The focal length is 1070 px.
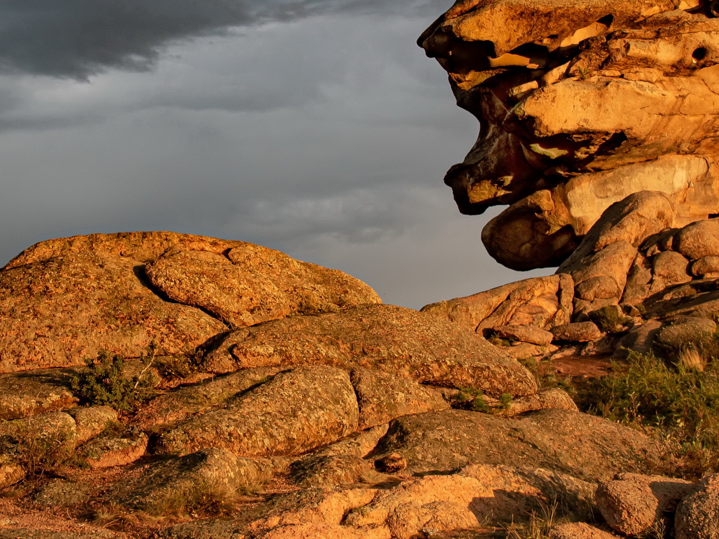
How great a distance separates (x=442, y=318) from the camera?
809 inches

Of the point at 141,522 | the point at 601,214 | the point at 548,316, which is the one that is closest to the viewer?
the point at 141,522

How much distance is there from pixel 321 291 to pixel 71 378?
5.39m

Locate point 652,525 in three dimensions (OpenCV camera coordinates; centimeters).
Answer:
(291, 259, 1172)

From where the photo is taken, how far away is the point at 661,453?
15224 mm

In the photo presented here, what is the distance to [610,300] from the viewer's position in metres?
29.8

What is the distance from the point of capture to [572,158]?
35.5 metres

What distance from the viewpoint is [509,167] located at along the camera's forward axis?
3725 cm

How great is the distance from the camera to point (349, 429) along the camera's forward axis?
14244 millimetres

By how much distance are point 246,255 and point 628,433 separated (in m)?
7.04

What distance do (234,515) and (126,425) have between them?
2.87 meters

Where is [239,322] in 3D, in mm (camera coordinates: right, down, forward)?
(-1943, 843, 16911)

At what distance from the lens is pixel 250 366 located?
1559cm

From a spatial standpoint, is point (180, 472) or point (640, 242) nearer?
point (180, 472)

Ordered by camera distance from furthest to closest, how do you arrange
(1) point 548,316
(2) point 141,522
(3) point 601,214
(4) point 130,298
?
1. (3) point 601,214
2. (1) point 548,316
3. (4) point 130,298
4. (2) point 141,522

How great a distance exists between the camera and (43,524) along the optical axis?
36.7 feet

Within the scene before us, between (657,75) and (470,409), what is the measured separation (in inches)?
859

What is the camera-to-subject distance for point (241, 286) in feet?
58.0

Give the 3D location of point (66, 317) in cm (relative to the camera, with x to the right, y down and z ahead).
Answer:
(-458, 77, 1623)

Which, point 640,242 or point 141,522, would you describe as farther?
point 640,242

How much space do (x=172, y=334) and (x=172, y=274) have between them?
5.19ft

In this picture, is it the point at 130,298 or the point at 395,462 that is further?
the point at 130,298

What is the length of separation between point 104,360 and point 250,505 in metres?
3.96
